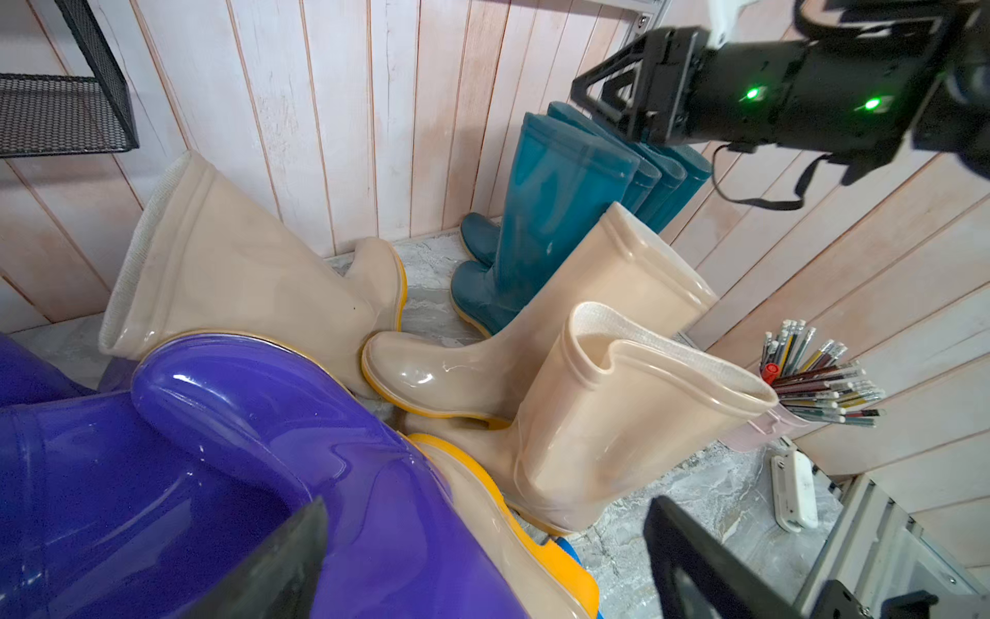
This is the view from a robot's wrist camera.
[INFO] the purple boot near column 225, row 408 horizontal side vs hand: Left.
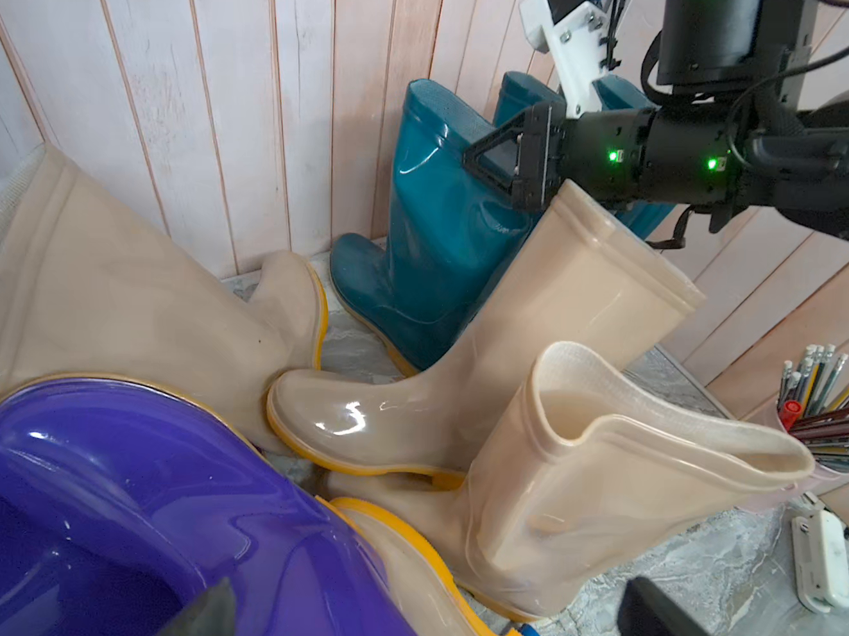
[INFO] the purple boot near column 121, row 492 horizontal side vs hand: Left.
